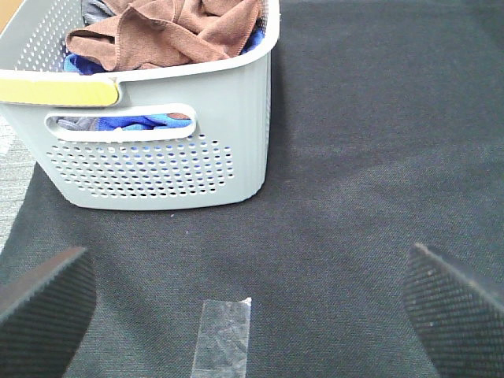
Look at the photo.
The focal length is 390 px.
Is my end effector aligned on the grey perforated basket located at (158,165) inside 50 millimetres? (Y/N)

N.

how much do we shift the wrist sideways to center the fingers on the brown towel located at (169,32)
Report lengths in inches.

3.3 inches left.

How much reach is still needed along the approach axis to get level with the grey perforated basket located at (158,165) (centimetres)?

23.9 centimetres.

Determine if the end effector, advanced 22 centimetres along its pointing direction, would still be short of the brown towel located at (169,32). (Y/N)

Y.

